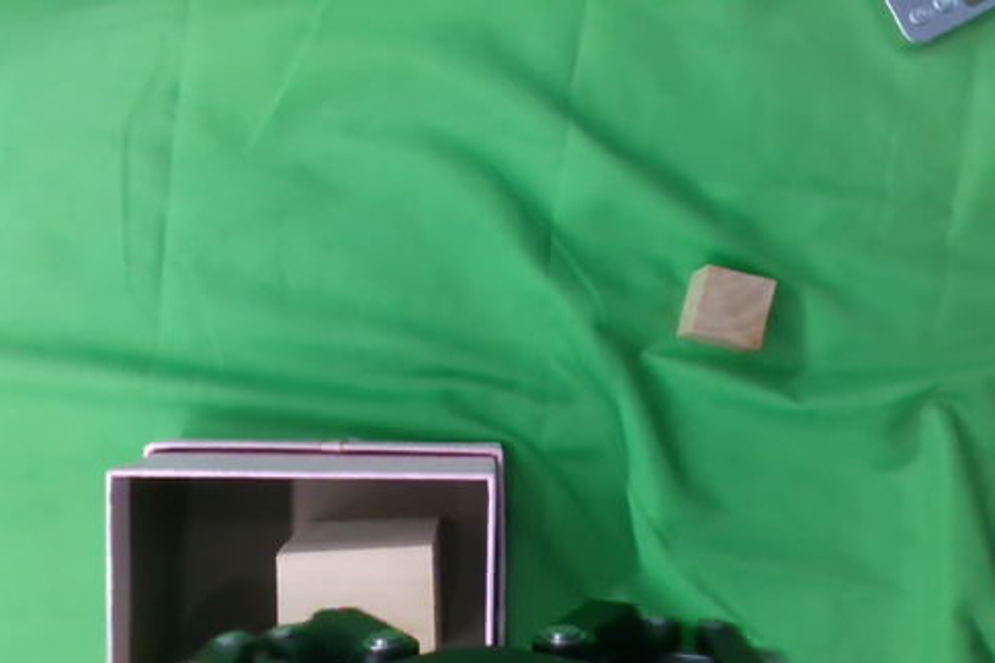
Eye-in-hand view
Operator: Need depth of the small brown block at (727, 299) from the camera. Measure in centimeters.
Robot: 39.9 cm
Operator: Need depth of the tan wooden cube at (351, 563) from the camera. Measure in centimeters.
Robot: 35.9 cm
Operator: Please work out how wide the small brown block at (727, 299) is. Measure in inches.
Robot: 1.4 in
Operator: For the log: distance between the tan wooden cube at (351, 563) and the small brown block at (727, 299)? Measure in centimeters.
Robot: 19.3 cm
